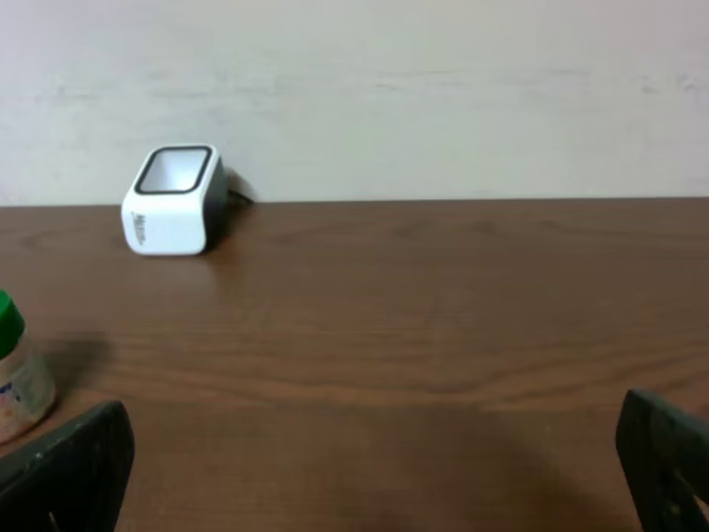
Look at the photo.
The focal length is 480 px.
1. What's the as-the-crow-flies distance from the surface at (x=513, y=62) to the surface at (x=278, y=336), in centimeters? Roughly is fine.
38 centimeters
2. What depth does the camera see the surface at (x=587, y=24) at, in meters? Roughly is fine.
0.49 meters
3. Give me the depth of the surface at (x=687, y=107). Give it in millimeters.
515 millimeters
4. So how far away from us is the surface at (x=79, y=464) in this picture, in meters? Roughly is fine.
0.08 meters
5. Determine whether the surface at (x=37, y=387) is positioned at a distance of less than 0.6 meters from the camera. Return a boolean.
True
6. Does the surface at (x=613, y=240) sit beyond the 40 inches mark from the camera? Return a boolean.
False
